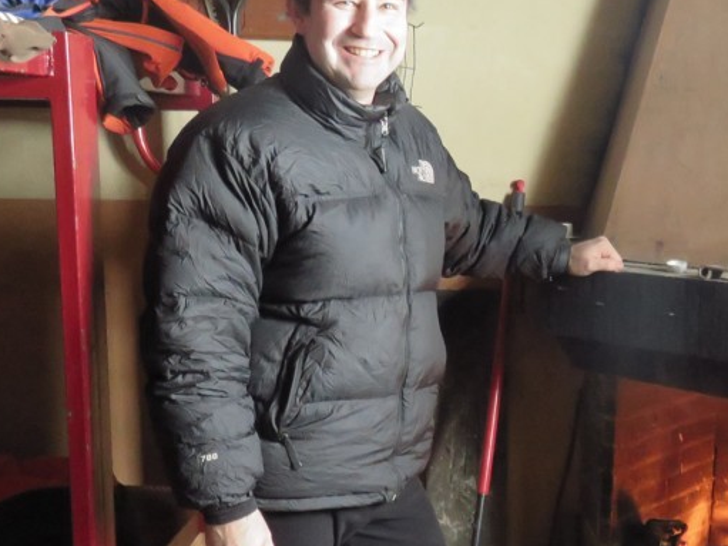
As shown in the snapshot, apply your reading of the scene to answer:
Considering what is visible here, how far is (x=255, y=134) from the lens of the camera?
145 centimetres

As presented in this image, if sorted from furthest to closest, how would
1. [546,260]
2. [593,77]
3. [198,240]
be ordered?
[593,77] → [546,260] → [198,240]

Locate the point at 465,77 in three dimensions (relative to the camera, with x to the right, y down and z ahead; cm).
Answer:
(24, -45, 226)

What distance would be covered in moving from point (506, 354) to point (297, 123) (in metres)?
1.03

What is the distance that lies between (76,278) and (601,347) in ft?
3.49

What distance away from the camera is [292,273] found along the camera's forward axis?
4.83ft

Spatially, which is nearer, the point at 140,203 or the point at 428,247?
the point at 428,247

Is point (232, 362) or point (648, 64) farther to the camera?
point (648, 64)

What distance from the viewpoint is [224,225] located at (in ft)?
4.68

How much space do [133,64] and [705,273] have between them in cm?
108

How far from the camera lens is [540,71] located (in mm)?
2249

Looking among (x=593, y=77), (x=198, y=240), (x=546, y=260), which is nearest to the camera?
(x=198, y=240)

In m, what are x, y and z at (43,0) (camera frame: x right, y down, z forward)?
(-0.46, -0.39, 1.51)

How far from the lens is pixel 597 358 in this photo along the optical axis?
202 cm

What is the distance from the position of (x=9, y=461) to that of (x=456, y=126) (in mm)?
1248

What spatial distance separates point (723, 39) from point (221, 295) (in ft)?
3.81

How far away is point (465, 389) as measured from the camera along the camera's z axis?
2237mm

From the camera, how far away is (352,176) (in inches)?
59.3

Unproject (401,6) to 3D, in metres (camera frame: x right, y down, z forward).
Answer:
(0.06, -0.41, 1.52)

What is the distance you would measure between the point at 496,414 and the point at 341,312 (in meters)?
0.77

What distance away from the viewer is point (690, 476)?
2.19 metres

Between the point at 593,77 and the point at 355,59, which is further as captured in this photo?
the point at 593,77

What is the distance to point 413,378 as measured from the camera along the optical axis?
1.56 meters
